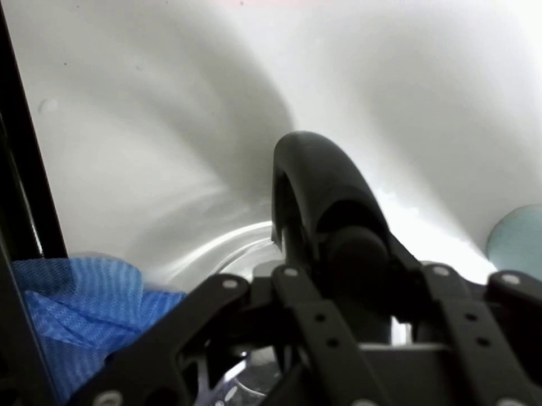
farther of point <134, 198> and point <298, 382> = point <134, 198>
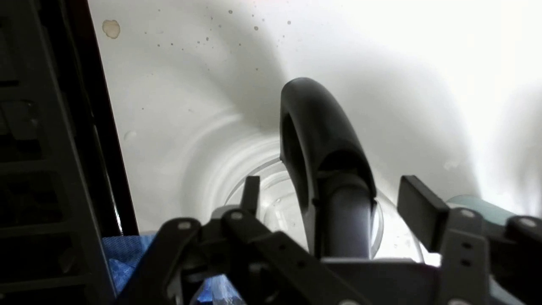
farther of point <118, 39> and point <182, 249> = point <118, 39>
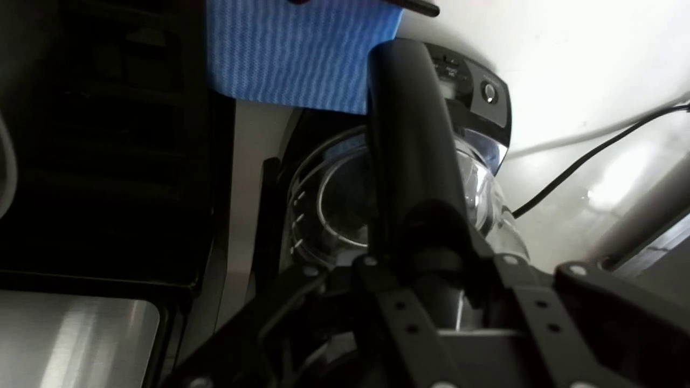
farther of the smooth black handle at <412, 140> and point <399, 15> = point <399, 15>
